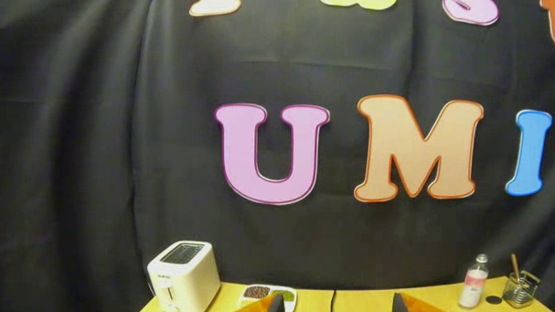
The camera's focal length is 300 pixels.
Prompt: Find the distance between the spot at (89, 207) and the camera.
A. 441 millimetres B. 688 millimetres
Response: B

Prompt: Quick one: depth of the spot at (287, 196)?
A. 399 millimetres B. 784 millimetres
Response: B

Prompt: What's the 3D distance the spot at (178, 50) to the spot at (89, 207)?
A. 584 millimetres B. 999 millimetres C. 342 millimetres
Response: A

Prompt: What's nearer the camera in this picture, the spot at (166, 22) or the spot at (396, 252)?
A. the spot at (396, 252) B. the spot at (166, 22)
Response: A

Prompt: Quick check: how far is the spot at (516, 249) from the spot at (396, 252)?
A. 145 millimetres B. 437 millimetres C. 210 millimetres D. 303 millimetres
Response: B

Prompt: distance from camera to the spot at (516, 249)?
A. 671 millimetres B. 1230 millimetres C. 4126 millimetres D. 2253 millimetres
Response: A

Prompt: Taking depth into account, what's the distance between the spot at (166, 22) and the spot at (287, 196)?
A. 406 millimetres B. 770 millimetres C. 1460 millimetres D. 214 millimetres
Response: B

